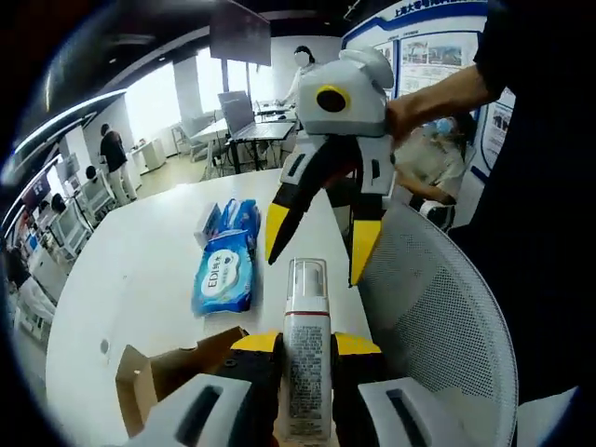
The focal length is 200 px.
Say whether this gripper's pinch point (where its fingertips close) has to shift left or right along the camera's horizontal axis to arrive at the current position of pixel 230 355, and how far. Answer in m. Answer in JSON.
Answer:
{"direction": "left", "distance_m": 0.032}

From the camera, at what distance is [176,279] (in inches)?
14.50

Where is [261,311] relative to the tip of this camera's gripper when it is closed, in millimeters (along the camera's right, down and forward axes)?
(-77, 70, 196)

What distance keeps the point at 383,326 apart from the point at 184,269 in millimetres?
432

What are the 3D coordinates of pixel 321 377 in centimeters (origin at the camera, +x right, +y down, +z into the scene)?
(0.7, 6.9, 8.3)

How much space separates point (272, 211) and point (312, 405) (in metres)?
0.142

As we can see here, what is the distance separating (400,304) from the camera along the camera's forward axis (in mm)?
285

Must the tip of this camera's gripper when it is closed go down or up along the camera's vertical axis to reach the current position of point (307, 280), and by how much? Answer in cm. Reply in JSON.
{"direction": "up", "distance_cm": 2.6}

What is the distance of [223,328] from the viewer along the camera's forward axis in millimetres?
297

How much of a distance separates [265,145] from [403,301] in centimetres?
187.1

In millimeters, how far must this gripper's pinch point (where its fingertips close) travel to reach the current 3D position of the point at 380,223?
86

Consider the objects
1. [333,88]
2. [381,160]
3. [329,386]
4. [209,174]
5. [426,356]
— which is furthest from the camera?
[209,174]

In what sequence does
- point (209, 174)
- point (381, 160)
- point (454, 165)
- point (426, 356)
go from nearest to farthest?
point (381, 160)
point (426, 356)
point (454, 165)
point (209, 174)

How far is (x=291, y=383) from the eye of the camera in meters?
0.081

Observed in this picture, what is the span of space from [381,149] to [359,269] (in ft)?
0.333

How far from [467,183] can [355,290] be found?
1318mm

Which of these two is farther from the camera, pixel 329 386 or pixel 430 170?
pixel 430 170

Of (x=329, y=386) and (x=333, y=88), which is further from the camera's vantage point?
(x=333, y=88)

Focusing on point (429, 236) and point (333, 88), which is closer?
point (333, 88)

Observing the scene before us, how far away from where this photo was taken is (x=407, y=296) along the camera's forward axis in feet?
0.906

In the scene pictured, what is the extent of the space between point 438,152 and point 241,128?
3.451ft

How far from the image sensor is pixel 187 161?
293.4 cm

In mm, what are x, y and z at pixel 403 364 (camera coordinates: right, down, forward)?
(153, 193, 239)

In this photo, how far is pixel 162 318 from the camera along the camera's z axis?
0.983 feet

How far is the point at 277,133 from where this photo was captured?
816mm

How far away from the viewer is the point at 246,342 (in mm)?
88

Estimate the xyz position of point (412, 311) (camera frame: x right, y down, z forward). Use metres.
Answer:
(0.164, 0.108, 0.262)
